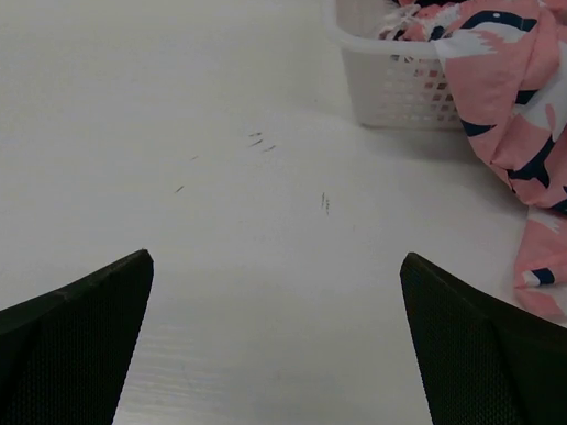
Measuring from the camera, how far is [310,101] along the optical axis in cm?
39.8

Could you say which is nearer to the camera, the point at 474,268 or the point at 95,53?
the point at 474,268

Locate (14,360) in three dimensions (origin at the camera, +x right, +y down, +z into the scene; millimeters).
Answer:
(-49, 27, 78)

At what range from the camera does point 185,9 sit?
1.639ft

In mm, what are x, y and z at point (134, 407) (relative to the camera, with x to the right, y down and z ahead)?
(-84, 110, 244)

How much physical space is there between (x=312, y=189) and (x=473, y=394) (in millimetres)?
253

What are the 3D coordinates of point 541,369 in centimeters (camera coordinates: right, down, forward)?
(4.0, 2.4, 6.5)

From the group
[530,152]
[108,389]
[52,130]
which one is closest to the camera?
[108,389]

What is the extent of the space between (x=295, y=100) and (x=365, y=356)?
24.1 cm

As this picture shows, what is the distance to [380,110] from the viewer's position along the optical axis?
0.356 m

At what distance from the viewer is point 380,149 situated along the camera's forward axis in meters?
0.360

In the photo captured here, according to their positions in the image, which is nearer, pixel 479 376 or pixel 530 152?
pixel 479 376

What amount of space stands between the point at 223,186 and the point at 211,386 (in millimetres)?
151

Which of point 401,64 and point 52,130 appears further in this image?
point 52,130

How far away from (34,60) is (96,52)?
2.42 inches

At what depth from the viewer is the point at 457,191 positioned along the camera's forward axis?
0.332 m

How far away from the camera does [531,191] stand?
1.000ft

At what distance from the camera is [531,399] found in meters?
0.068

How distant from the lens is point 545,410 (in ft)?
0.211

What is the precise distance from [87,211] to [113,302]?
23.4cm

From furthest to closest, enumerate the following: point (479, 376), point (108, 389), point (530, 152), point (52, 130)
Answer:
point (52, 130) → point (530, 152) → point (108, 389) → point (479, 376)

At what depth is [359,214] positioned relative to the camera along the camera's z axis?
321mm

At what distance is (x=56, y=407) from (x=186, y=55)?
412mm
